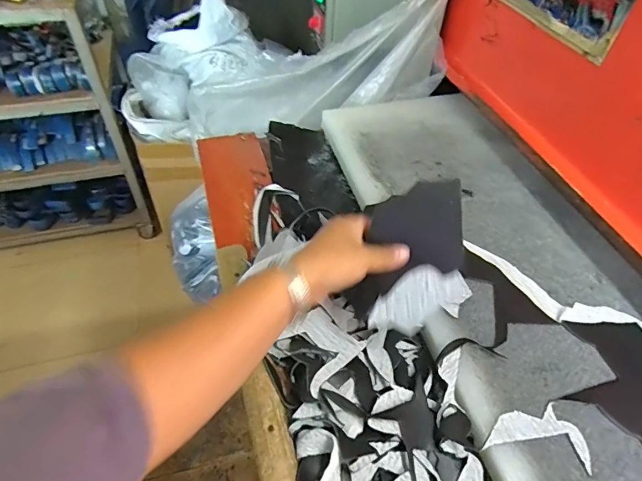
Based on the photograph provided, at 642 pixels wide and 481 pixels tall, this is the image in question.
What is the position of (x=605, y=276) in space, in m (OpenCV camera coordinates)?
(0.393, 0.049, 0.583)

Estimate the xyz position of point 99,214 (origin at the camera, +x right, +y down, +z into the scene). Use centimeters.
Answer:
(-94.8, -11.3, 180.5)

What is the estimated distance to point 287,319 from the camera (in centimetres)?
38.8

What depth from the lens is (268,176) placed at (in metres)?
0.72

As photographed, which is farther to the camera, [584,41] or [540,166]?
[540,166]

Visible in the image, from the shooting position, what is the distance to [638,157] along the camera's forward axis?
52.6 centimetres

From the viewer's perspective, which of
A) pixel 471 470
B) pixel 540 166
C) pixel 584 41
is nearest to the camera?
pixel 471 470

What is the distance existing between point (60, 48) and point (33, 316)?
1.08 m

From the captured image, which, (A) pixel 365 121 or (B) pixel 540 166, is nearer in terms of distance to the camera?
(B) pixel 540 166

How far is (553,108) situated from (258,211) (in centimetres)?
47.2

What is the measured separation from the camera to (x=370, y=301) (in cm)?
48.5

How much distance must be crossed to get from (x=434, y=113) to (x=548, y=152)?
25.9 centimetres

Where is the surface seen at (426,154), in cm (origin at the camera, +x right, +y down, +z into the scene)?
(18.6, -15.2, 74.3)

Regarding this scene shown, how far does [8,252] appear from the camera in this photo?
1726mm

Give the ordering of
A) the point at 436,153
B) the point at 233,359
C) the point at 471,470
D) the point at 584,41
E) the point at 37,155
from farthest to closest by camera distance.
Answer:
1. the point at 37,155
2. the point at 436,153
3. the point at 584,41
4. the point at 471,470
5. the point at 233,359

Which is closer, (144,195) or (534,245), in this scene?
(534,245)

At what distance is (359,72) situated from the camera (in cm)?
91.5

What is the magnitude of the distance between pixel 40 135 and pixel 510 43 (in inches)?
62.62

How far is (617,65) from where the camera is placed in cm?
52.8

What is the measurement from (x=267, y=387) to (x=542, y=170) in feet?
1.75

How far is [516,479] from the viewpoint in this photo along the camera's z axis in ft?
1.37

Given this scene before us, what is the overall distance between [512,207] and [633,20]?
0.28 metres

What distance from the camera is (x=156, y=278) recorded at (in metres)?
1.97
